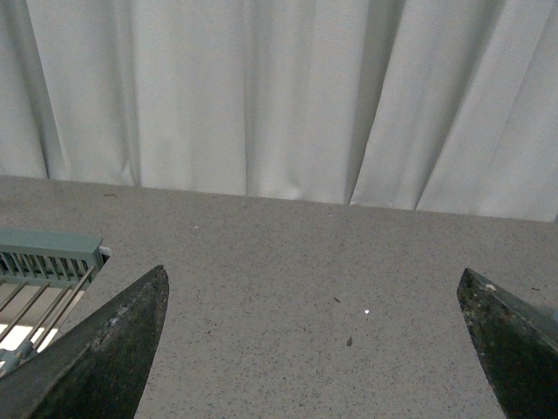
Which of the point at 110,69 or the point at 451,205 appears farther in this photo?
the point at 451,205

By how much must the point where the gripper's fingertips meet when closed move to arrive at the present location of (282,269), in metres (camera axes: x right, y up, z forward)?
(-0.003, -0.057, 0.401)

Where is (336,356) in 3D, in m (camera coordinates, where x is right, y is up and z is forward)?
(0.066, -0.159, 0.389)

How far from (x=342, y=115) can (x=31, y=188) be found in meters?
0.58

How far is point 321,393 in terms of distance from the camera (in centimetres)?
35.3

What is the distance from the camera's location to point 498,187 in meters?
0.64

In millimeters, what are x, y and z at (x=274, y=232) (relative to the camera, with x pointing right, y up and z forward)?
(-7, -30, 577)

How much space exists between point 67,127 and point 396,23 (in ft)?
1.86

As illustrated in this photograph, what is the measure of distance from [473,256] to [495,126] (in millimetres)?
215

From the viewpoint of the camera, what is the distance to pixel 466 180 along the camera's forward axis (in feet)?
2.05

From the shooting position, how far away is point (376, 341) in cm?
40.9

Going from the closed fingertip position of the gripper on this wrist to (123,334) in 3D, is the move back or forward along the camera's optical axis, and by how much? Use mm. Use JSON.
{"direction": "back", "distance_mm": 27}

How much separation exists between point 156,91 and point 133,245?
25.5 centimetres

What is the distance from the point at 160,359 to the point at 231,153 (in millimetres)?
368

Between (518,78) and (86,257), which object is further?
(518,78)

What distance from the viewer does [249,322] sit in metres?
0.42

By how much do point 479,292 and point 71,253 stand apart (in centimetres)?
49.4

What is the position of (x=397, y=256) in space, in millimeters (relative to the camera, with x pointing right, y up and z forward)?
(186, -65, 546)

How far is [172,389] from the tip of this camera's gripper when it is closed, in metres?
0.31

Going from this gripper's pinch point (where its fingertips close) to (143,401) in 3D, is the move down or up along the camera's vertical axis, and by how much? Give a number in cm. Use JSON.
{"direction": "down", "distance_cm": 16.0}

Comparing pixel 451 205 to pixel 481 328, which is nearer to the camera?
pixel 481 328

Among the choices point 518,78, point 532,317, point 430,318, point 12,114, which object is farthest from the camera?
point 12,114

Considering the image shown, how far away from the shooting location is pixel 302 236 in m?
0.57

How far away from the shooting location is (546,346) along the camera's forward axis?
70mm

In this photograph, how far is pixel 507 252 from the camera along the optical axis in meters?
0.57

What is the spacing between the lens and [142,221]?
0.58 m

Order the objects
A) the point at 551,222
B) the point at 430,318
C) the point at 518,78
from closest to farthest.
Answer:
the point at 430,318 < the point at 518,78 < the point at 551,222
